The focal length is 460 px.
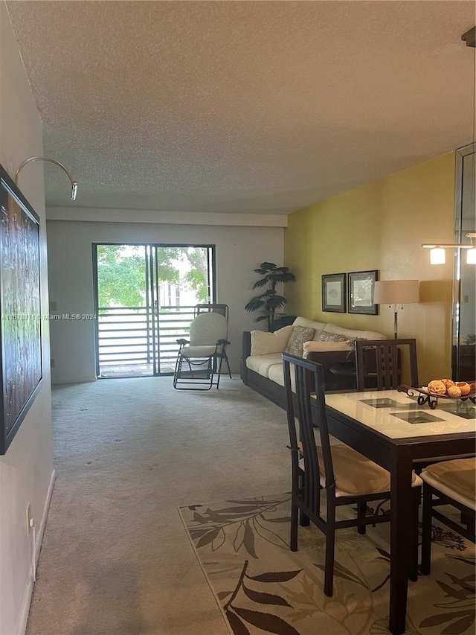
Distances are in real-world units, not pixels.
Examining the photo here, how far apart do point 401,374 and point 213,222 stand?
368 centimetres

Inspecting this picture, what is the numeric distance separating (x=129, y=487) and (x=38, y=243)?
1693mm

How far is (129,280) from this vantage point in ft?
22.6

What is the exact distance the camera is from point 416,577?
2.08 meters

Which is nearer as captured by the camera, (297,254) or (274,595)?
(274,595)

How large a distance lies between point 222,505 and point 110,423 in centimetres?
207

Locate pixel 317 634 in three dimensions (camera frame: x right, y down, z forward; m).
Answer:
(0.31, 1.22, 1.76)

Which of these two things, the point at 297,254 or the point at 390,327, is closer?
the point at 390,327

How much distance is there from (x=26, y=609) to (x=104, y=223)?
18.1ft

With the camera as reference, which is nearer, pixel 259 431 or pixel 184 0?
pixel 184 0

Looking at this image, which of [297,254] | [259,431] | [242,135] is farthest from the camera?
[297,254]

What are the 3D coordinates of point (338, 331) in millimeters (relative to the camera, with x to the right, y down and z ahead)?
(1166, 163, 5289)

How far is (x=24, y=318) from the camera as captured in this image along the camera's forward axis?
191 cm

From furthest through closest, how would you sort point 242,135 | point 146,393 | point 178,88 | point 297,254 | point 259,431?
point 297,254 > point 146,393 > point 259,431 > point 242,135 > point 178,88

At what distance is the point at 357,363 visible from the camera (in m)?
2.86

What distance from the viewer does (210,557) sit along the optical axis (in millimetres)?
2285

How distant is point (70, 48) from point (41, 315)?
1.36 metres

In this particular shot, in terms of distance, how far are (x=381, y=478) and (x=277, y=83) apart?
6.89ft

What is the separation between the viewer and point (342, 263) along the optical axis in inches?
221

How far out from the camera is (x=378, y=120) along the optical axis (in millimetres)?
3100

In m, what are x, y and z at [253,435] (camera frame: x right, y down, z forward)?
(0.14, 1.07, 4.18)

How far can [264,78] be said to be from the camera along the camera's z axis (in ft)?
8.02

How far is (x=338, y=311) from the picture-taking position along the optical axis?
5727mm
